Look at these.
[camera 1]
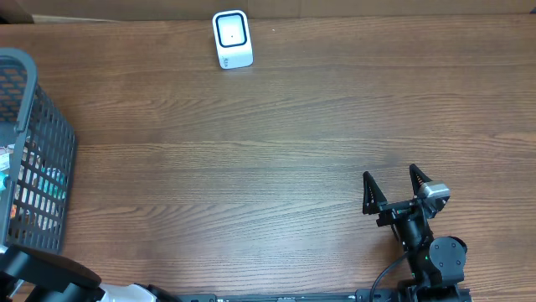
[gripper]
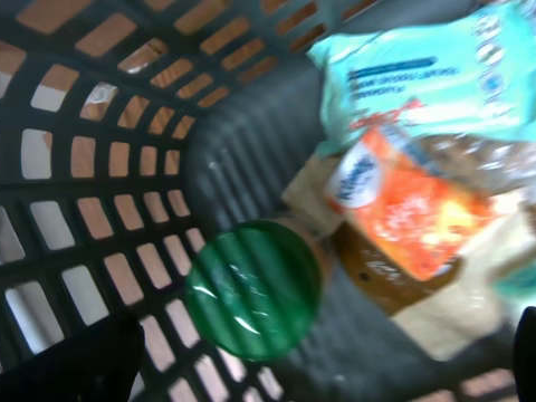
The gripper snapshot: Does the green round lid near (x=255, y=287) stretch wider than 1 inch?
yes
